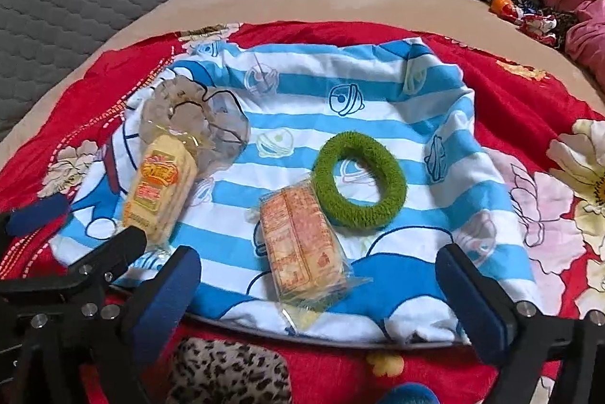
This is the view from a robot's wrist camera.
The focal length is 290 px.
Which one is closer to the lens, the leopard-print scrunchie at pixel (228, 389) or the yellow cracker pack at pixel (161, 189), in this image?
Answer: The leopard-print scrunchie.
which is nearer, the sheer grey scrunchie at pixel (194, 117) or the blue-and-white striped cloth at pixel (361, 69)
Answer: The sheer grey scrunchie.
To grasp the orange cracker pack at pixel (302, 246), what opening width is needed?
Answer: 0.04 m.
